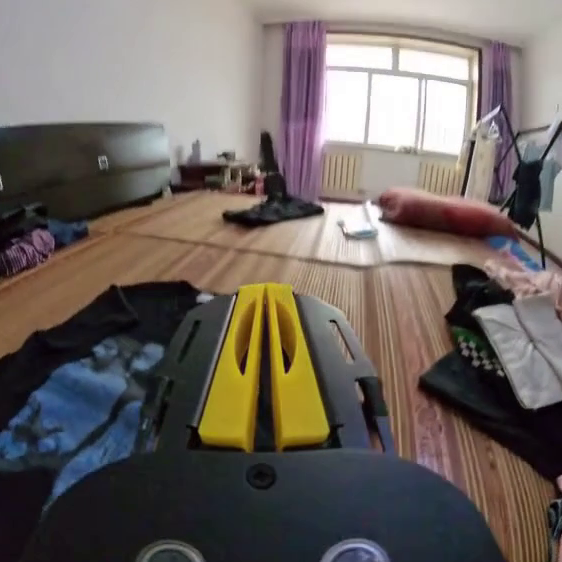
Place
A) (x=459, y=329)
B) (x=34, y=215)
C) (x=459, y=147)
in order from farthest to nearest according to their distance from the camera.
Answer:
(x=459, y=147)
(x=34, y=215)
(x=459, y=329)

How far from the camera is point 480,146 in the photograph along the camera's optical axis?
372.6 cm

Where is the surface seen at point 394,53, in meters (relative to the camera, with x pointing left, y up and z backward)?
(-2.800, 5.218, -5.007)

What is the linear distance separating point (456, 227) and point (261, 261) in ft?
5.078

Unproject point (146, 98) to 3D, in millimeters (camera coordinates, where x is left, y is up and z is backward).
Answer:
(1598, 2168, -2691)

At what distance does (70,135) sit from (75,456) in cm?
261.0

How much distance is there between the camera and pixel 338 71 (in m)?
5.483

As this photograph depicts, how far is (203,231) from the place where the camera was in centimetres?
190.0

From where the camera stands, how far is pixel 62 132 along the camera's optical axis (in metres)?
1.786

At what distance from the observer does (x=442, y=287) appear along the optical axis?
4.004 ft

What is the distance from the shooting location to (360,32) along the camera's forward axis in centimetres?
480.3

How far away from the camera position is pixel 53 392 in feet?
2.053

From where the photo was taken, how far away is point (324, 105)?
571.3cm

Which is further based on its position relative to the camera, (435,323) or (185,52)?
(185,52)

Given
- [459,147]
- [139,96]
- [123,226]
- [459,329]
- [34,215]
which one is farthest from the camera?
[459,147]

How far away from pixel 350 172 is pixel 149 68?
4960 millimetres

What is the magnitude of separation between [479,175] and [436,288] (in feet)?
13.565

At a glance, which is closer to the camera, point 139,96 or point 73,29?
point 73,29

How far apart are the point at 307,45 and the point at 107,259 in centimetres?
664.4

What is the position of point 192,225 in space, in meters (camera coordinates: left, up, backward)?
(0.661, 0.411, -2.020)

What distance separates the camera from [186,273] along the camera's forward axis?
1338 mm

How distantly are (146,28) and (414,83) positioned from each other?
5.818 metres

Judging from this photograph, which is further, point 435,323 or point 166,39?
point 166,39
